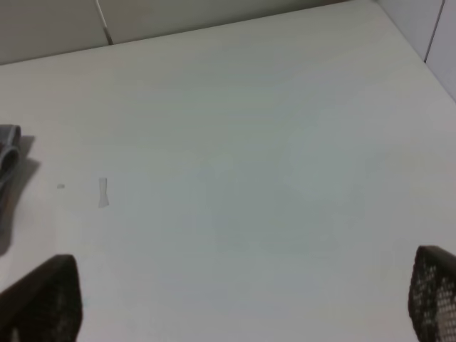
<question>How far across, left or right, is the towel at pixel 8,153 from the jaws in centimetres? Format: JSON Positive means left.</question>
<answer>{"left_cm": 23.9}</answer>
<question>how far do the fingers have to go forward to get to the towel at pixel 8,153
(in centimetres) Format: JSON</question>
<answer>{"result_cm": 36.8}</answer>
